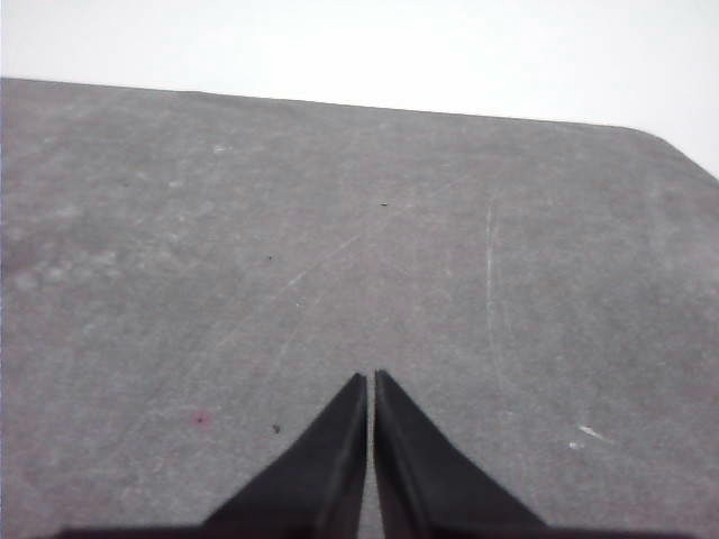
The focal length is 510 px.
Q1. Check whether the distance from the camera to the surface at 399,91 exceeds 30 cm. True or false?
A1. true

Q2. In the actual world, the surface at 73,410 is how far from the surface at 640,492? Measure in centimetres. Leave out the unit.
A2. 26.8

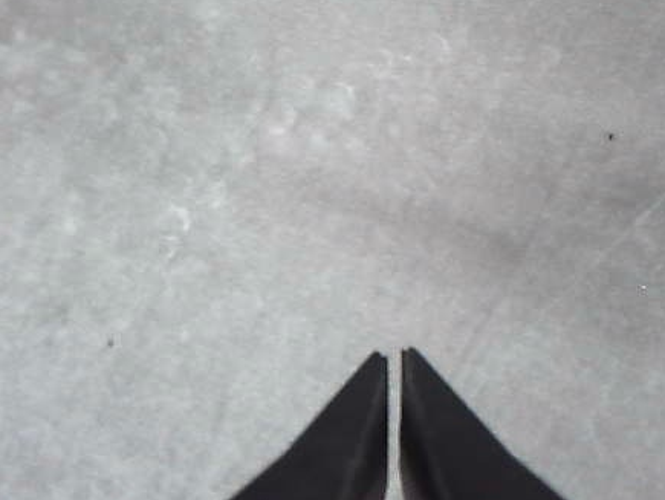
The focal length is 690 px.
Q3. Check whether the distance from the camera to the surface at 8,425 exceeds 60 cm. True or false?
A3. false

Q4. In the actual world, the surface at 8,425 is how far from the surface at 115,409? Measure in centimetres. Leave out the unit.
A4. 4.8

